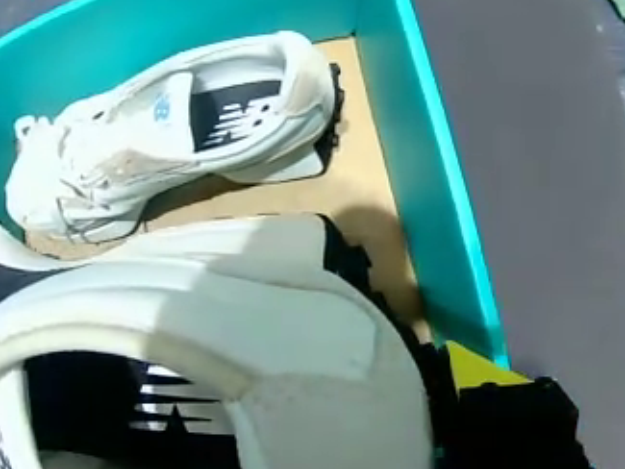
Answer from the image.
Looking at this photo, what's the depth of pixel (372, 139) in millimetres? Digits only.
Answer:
325
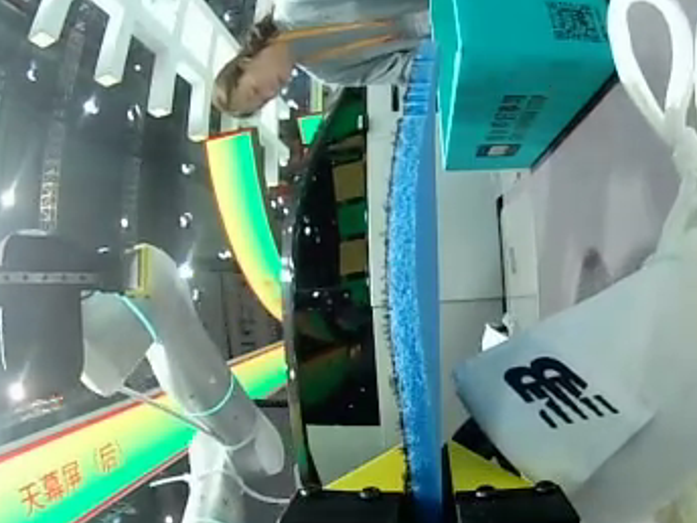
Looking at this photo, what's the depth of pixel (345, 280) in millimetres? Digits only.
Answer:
2792
